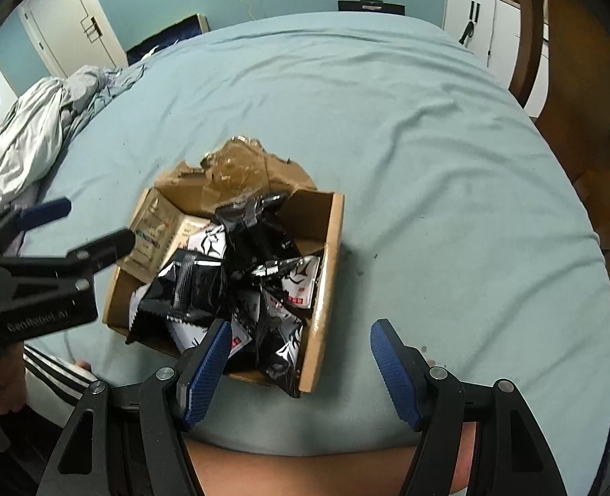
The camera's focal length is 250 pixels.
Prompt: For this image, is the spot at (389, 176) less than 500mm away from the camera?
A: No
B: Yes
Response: B: Yes

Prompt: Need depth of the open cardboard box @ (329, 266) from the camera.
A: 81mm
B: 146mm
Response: B: 146mm

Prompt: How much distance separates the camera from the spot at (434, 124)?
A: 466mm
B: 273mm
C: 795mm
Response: B: 273mm

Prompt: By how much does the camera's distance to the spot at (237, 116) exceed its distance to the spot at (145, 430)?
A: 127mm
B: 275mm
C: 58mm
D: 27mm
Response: B: 275mm

